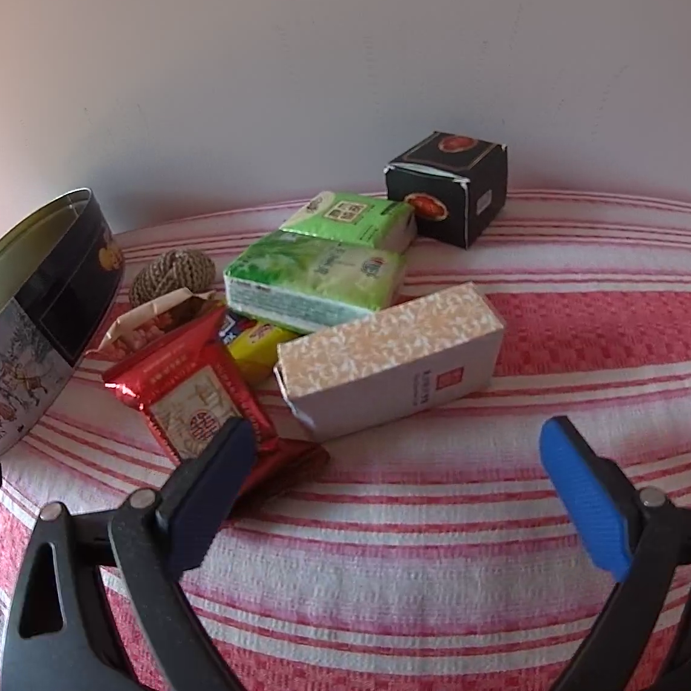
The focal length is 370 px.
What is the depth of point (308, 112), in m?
0.240
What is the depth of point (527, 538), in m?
0.110
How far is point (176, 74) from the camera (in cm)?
20.6
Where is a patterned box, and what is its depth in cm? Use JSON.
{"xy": [395, 359], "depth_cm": 12.1}
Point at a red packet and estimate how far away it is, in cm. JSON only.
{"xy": [195, 395], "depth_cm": 11.7}
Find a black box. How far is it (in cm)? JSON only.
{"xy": [449, 186], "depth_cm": 20.0}
